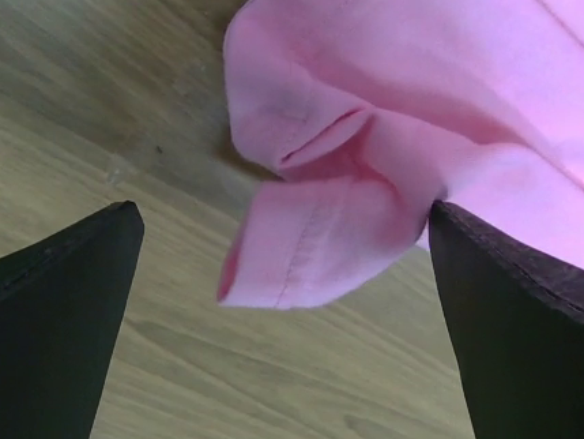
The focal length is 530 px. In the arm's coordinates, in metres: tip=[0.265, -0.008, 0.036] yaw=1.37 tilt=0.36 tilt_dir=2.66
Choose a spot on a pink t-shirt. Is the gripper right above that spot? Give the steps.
Pink t-shirt: pixel (315, 241)
Where the gripper would land: (283, 212)
Offset right in the image ≈ 0.008 m
Offset up in the image ≈ -0.006 m
Image right, in the arm's axes = (cos(yaw), sin(yaw)) = (cos(1.37), sin(1.37)) = (0.199, 0.980)
Image up, in the arm's axes = (-sin(yaw), cos(yaw)) = (-0.980, 0.199)
Move = offset right · image right + offset up · image up = 0.008 · (0.199, 0.980) + (-0.006) · (-0.980, 0.199) = (0.007, 0.007) m
New position = tip + move = (0.265, -0.008) + (0.007, 0.007) = (0.272, -0.001) m
Length of the move = √(0.007² + 0.007²) = 0.010 m
Lined up (within 0.02 m)? 0.010 < 0.02, so yes
